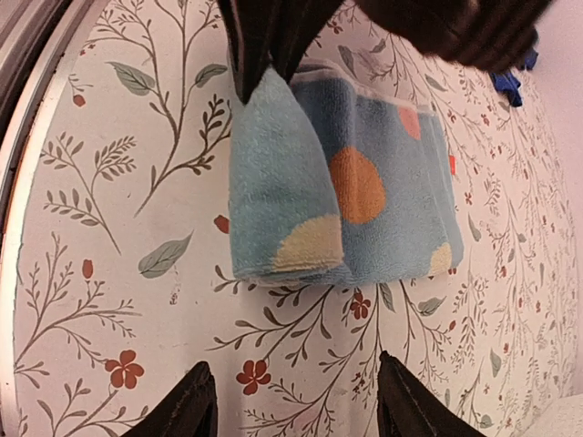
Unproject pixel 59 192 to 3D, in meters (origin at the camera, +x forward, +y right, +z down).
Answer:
(0.118, -0.111, -0.011)

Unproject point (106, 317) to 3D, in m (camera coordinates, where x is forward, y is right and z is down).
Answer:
(0.117, -0.084, 0.046)

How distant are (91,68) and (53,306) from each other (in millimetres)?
126

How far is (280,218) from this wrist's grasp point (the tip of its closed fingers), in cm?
5.5

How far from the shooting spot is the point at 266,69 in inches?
4.81

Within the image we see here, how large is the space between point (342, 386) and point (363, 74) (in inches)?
8.63

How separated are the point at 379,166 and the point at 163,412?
0.562 ft

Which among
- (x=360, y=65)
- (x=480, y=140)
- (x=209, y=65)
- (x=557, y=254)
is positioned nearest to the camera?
(x=209, y=65)

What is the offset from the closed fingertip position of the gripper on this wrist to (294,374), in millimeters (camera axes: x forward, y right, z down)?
(56, 0, 31)

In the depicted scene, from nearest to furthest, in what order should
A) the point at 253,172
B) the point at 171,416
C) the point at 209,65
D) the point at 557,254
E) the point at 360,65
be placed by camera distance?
the point at 171,416 < the point at 253,172 < the point at 209,65 < the point at 360,65 < the point at 557,254

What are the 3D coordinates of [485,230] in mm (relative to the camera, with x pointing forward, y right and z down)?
(250, 178, 14)

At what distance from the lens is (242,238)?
0.12 meters

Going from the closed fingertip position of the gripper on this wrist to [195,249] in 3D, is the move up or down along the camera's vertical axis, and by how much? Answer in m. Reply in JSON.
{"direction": "up", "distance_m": 0.036}

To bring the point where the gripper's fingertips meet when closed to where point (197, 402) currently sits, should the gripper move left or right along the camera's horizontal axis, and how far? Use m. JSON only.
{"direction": "left", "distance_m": 0.029}

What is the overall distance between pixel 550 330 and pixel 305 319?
37.9 centimetres

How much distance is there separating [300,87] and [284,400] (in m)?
0.17

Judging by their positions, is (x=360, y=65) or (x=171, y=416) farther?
(x=360, y=65)

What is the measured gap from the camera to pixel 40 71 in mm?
120

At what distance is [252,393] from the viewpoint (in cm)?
13.8

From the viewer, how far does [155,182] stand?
0.460 ft

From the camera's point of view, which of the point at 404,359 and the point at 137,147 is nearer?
the point at 137,147

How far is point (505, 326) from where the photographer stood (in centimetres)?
24.2

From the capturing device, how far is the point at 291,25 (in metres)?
0.11

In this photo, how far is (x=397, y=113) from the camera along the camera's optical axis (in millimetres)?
208

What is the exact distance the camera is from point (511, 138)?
0.33 metres

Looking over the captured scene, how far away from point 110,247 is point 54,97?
0.290ft
